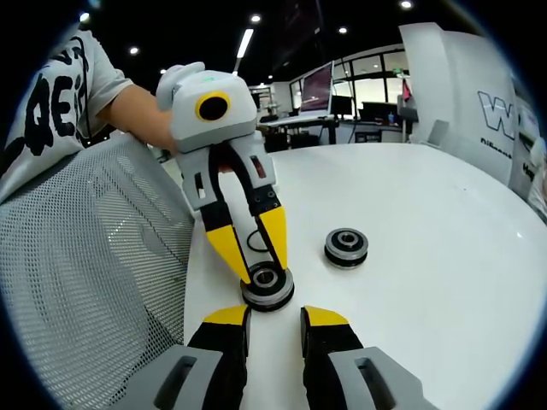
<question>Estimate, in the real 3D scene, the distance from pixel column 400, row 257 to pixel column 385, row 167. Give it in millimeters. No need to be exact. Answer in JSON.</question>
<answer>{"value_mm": 293}</answer>
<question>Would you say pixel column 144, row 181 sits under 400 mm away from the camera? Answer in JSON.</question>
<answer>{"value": true}</answer>
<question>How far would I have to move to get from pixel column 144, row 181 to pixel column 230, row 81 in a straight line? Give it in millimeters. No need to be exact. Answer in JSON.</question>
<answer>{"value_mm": 190}</answer>
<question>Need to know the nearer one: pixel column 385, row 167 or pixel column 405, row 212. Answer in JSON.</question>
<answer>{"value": "pixel column 405, row 212"}</answer>
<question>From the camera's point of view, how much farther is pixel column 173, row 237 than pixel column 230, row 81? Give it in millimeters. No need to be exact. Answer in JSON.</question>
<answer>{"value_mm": 100}</answer>
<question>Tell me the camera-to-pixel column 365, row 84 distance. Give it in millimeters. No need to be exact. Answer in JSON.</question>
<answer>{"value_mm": 2521}</answer>
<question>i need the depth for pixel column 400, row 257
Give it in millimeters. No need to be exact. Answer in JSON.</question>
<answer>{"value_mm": 149}</answer>
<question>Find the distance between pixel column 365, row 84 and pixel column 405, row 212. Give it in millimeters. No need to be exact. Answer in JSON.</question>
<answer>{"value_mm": 3802}</answer>
